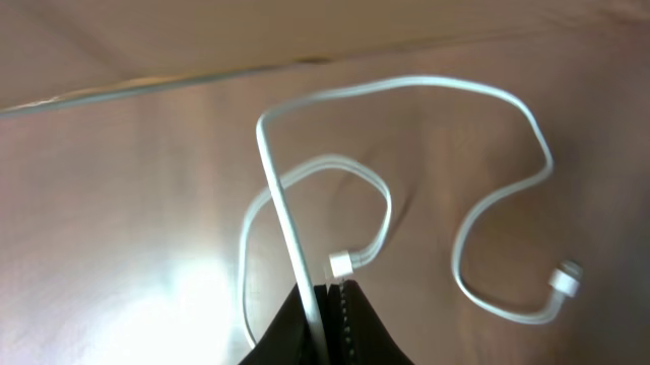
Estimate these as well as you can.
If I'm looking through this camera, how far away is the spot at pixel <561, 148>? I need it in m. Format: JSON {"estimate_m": 0.294}
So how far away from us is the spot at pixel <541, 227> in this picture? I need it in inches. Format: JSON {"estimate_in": 11.2}
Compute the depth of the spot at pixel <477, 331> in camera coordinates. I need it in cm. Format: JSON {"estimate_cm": 27.5}
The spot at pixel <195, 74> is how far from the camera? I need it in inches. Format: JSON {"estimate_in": 12.4}
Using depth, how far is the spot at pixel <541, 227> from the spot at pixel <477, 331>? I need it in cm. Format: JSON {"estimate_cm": 10.5}
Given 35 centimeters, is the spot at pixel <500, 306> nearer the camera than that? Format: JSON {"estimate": true}
